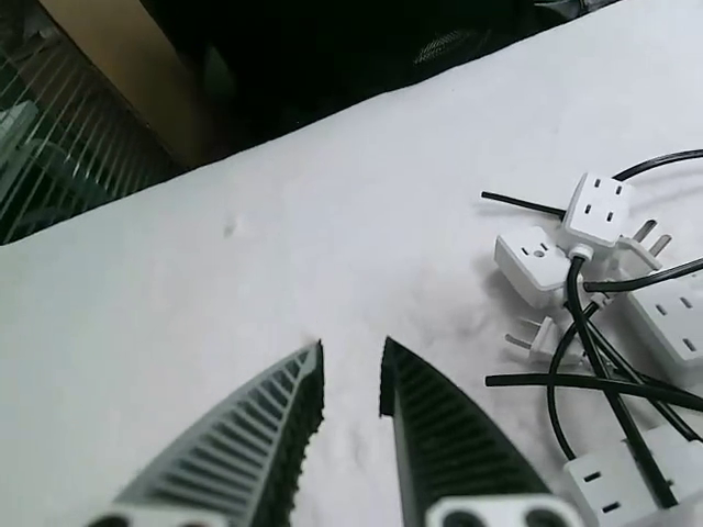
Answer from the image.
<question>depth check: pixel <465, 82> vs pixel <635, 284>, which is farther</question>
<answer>Pixel <465, 82>.</answer>
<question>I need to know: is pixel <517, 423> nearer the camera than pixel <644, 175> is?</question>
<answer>Yes</answer>
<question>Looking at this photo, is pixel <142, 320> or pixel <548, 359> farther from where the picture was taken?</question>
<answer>I'd go with pixel <142, 320>.</answer>
